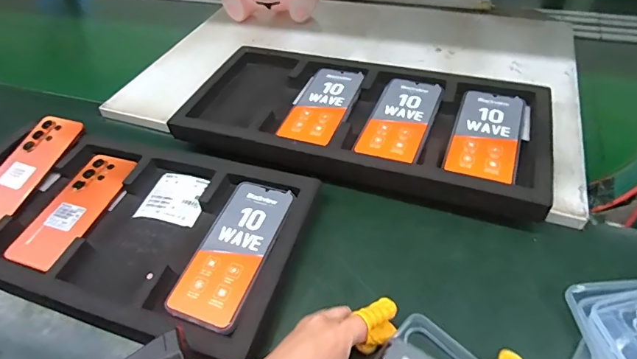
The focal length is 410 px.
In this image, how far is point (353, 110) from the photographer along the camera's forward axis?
57.8cm

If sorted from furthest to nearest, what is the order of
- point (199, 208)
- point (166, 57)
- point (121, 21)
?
point (121, 21), point (166, 57), point (199, 208)

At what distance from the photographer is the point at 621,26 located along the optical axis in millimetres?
759

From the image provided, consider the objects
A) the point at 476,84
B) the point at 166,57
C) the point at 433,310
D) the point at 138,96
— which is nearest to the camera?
the point at 433,310

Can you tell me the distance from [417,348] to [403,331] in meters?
0.018

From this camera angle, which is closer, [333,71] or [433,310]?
[433,310]

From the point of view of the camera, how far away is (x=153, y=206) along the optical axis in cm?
52.2

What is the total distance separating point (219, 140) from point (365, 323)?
0.316 m

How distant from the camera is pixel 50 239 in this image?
49.4 cm

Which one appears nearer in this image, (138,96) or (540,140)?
(540,140)

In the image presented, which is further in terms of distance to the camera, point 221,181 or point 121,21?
point 121,21

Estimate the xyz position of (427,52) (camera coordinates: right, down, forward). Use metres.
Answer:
(0.188, -0.220, 0.696)

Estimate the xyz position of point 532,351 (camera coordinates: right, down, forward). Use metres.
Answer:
(0.190, 0.152, 0.377)

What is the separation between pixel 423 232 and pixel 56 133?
1.735ft

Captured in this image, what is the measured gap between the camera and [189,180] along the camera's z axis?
543mm

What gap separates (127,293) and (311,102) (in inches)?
13.25

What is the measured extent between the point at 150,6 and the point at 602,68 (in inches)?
42.38

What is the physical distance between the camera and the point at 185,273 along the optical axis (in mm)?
441

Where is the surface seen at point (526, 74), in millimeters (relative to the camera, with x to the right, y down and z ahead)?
(323, -165, 632)

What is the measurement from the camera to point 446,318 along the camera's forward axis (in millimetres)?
405

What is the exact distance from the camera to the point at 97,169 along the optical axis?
56.0 cm

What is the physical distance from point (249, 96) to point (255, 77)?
0.159 ft

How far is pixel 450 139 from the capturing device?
514 millimetres
